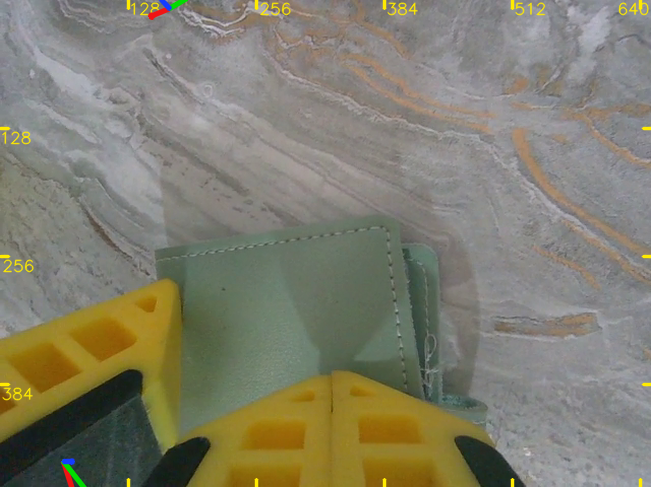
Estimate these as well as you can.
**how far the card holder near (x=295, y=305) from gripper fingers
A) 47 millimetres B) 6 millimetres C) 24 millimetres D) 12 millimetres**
C

